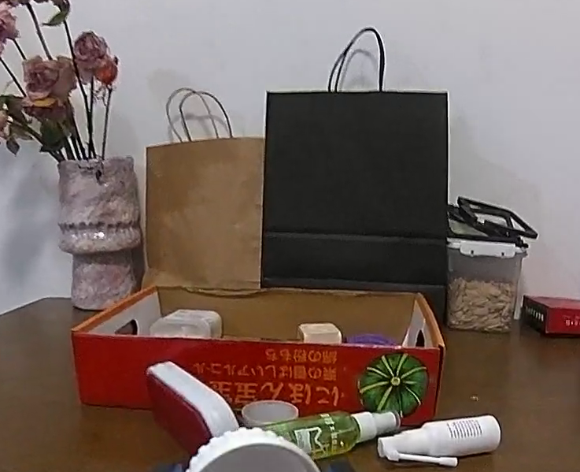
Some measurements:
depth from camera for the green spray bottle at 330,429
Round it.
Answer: 41 centimeters
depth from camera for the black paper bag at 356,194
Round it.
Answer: 79 centimeters
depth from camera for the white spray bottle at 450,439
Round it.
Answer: 40 centimeters
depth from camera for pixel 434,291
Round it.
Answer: 77 centimeters
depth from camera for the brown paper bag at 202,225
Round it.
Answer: 88 centimeters
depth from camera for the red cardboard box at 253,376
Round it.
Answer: 48 centimeters
